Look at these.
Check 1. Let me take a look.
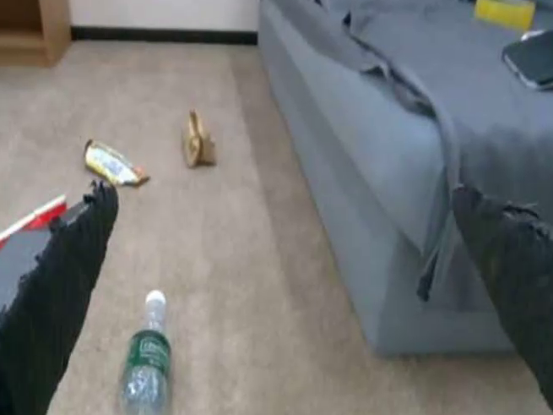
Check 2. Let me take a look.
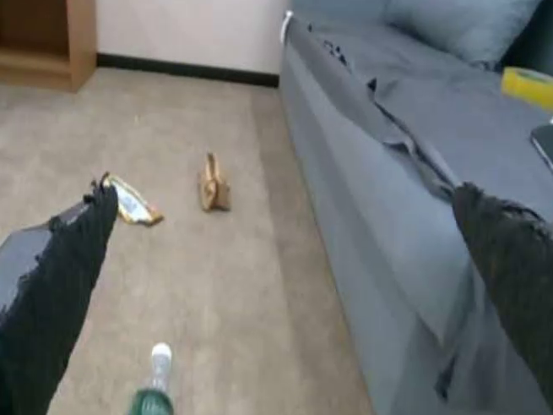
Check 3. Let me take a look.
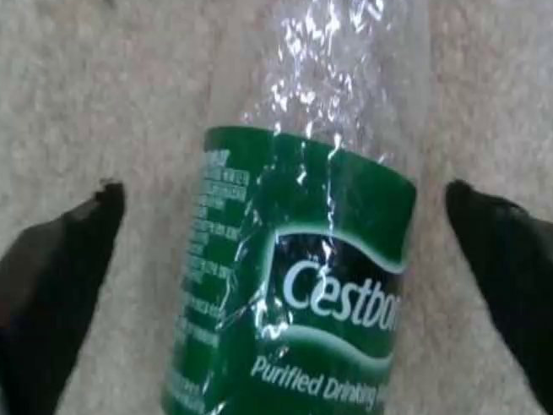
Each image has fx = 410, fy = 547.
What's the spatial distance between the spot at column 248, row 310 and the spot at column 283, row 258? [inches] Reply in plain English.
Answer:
In the real scene, the spot at column 248, row 310 and the spot at column 283, row 258 are separated by 0.5 inches, point to point.
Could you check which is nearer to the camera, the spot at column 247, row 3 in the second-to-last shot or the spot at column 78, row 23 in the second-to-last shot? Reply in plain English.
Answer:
Between the spot at column 247, row 3 in the second-to-last shot and the spot at column 78, row 23 in the second-to-last shot, the one that comes first in depth is the spot at column 78, row 23 in the second-to-last shot.
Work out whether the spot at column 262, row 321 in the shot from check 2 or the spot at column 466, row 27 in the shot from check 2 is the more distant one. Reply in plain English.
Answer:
Ranking the spot at column 262, row 321 in the shot from check 2 and the spot at column 466, row 27 in the shot from check 2 by depth, the farther comes out as the spot at column 466, row 27 in the shot from check 2.
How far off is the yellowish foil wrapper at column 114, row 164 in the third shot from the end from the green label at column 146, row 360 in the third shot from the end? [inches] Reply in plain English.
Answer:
The segment joining the green label at column 146, row 360 in the third shot from the end and the yellowish foil wrapper at column 114, row 164 in the third shot from the end has a length of 21.2 inches.
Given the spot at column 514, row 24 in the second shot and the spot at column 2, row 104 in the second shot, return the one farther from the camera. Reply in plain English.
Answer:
Looking at the spot at column 514, row 24 in the second shot and the spot at column 2, row 104 in the second shot, the one further back is the spot at column 2, row 104 in the second shot.
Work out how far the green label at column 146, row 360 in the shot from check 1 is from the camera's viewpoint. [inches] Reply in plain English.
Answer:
The green label at column 146, row 360 in the shot from check 1 lies at roughly 20.9 inches from the camera.
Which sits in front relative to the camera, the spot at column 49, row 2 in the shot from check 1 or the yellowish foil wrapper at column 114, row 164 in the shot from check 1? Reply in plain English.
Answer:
Between the spot at column 49, row 2 in the shot from check 1 and the yellowish foil wrapper at column 114, row 164 in the shot from check 1, the one closer to the camera is the yellowish foil wrapper at column 114, row 164 in the shot from check 1.
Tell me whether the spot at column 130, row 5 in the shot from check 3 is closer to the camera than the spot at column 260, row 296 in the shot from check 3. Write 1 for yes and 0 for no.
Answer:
0
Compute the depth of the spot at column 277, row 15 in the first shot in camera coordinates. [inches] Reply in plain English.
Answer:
From the lens, the spot at column 277, row 15 in the first shot is about 48.5 inches away.
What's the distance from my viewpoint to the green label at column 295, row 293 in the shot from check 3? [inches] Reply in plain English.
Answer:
The camera sees the green label at column 295, row 293 in the shot from check 3 at a depth of 3.6 inches.
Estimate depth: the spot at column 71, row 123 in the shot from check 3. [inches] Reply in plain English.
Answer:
The distance from the camera to the spot at column 71, row 123 in the shot from check 3 comes out to 6.0 inches.
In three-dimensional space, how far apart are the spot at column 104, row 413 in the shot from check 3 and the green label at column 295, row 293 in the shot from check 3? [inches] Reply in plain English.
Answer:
distance from the spot at column 104, row 413 in the shot from check 3 to the green label at column 295, row 293 in the shot from check 3 is roughly 4.0 inches
